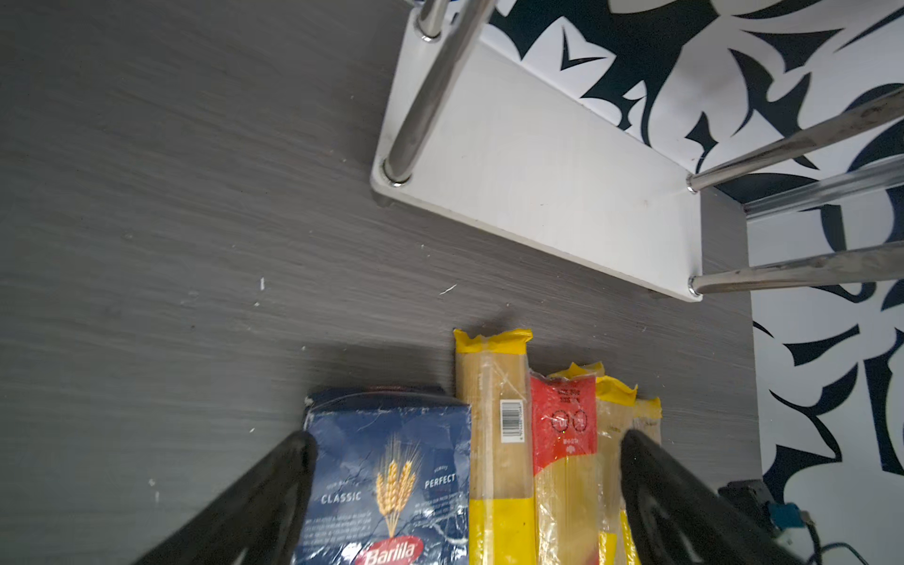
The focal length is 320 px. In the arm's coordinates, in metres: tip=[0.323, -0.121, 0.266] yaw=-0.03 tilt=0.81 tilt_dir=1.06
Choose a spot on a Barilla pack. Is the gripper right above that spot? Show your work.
Barilla pack: pixel (387, 507)
Going straight down, the gripper lands at: (351, 382)
Offset right in the image: about 0.023 m
Offset up in the image: about -0.081 m
Image right, in the arm's axes = (cos(yaw), sin(yaw)) = (cos(-0.03), sin(-0.03)) = (1.000, -0.030)
Image up, in the arm's axes = (-sin(yaw), cos(yaw)) = (0.030, 1.000)
Move = offset right * image right + offset up * image up = 0.023 * (1.000, -0.030) + (-0.081) * (0.030, 1.000) = (0.021, -0.082) m
Target = tip + move = (0.323, -0.121) + (0.021, -0.082) = (0.344, -0.203) m
Distance to move = sqrt(0.021^2 + (-0.082)^2) = 0.085 m
Lined up (within 0.02 m)? 0.085 >= 0.02, so no
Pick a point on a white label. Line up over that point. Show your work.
White label: pixel (510, 407)
Going straight down, the gripper lands at: (351, 382)
Offset right in the image: about 0.153 m
Offset up in the image: about -0.024 m
Image right, in the arm's axes = (cos(yaw), sin(yaw)) = (cos(-0.03), sin(-0.03)) = (1.000, -0.030)
Image up, in the arm's axes = (-sin(yaw), cos(yaw)) = (0.030, 1.000)
Move = offset right * image right + offset up * image up = 0.153 * (1.000, -0.030) + (-0.024) * (0.030, 1.000) = (0.152, -0.029) m
Target = tip + move = (0.323, -0.121) + (0.152, -0.029) = (0.475, -0.150) m
Distance to move = sqrt(0.152^2 + (-0.029)^2) = 0.155 m
Lined up before the move (within 0.02 m)? 0.155 >= 0.02, so no
